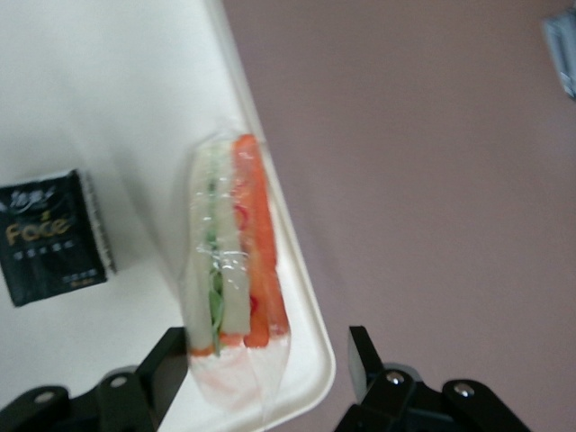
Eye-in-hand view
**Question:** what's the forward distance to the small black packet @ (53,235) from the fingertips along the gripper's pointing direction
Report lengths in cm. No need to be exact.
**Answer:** 5

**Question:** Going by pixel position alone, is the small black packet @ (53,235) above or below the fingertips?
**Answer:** above

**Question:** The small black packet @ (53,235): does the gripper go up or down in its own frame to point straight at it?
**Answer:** up

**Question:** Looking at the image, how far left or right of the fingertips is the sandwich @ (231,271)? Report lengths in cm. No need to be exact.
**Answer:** 2 left

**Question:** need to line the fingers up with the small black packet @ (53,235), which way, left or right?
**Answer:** left

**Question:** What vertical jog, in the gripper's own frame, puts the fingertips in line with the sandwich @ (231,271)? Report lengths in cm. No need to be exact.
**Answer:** 3 up

